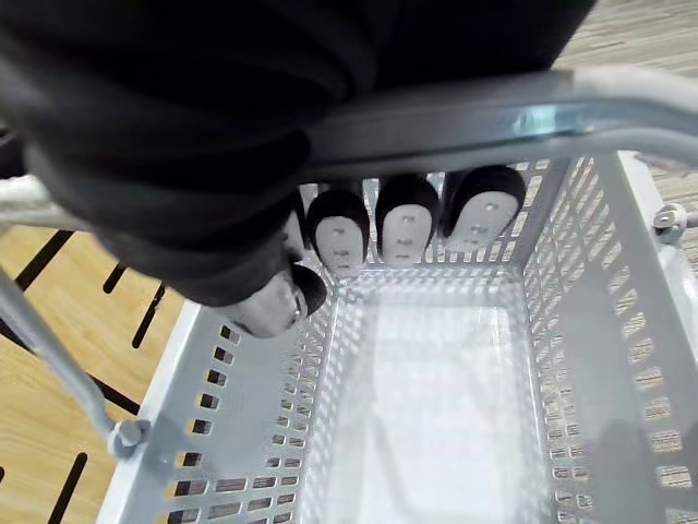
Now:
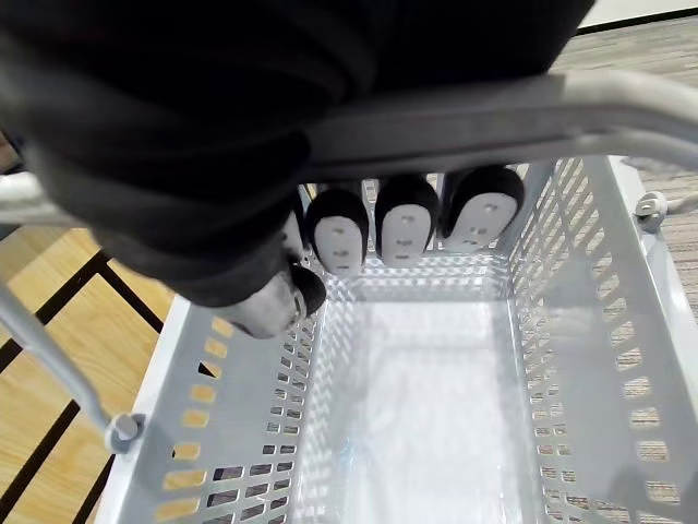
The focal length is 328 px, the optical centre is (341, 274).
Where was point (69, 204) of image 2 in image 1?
on the gripper
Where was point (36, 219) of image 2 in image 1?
on the gripper
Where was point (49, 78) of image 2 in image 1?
on the gripper
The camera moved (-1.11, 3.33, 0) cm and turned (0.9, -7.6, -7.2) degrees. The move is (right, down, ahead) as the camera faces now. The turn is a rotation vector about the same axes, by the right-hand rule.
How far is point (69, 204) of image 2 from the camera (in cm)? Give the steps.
Match in image 1: it moves with the camera, so can't triangulate
Estimated depth ≈ 5.3 cm
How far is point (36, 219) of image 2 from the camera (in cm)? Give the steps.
Match in image 1: it moves with the camera, so can't triangulate
Estimated depth ≈ 7.4 cm
